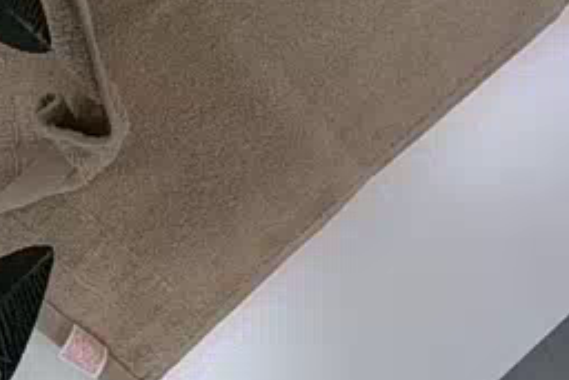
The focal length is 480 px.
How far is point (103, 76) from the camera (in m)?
0.25
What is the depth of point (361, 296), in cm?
34.7
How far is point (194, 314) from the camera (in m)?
0.31
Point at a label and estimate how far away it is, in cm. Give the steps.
Position in the image: (85, 354)
Edge pixels: (67, 341), (105, 364)
Size in the image = √((105 - 67)² + (364 - 341)²) = 44 px
Physical size ≈ 2.8 cm
Distance from the camera = focal length · physical size / size in the image = 480 · 2.8 / 44 = 30.5 cm
